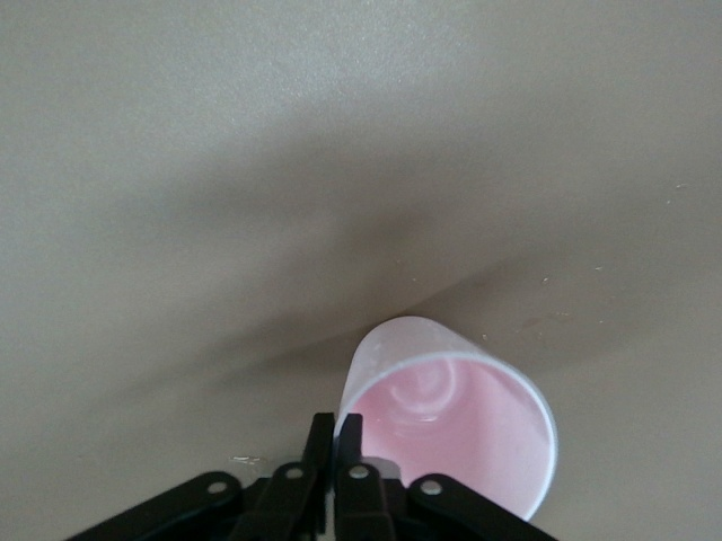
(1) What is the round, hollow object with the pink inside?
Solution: It is a cup, pale on the outside and pink on the inside.
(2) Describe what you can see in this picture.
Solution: Your black gripper is at the wall of a tilted cup with a pink interior, above a plain greyish-beige surface with a few small droplets or specks on it.
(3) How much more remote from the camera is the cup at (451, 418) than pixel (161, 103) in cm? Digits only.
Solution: 4.6
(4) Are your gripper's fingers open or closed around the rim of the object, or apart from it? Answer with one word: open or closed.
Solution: Closed
